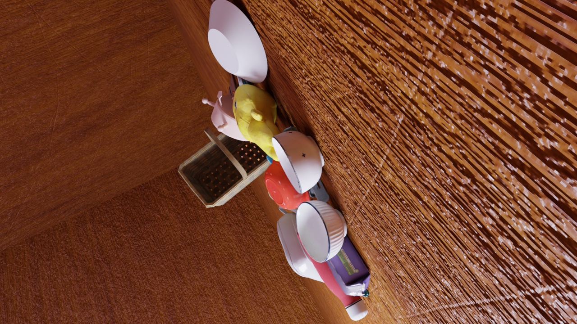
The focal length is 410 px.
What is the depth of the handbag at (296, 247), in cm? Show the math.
Opposite edges: (280, 207), (309, 278)
Actual span ≈ 21.3 cm
Apparent span = √((309 - 280)² + (278 - 207)²) = 77 px
Depth = focal length × actual span / apparent span = 410 × 21.3 / 77 = 113.4 cm
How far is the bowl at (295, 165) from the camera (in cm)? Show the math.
Opposite edges: (283, 131), (313, 186)
Actual span ≈ 11.1 cm
Apparent span = √((313 - 283)² + (186 - 131)²) = 63 px
Depth = focal length × actual span / apparent span = 410 × 11.1 / 63 = 72.2 cm
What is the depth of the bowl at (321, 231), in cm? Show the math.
Opposite edges: (321, 201), (321, 262)
Actual span ≈ 11.7 cm
Apparent span = 262 - 201 = 61 px
Depth = focal length × actual span / apparent span = 410 × 11.7 / 61 = 78.6 cm
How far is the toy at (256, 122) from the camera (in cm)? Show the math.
Opposite edges: (259, 87), (268, 156)
Actual span ≈ 14.2 cm
Apparent span = √((268 - 259)² + (156 - 87)²) = 70 px
Depth = focal length × actual span / apparent span = 410 × 14.2 / 70 = 83.2 cm
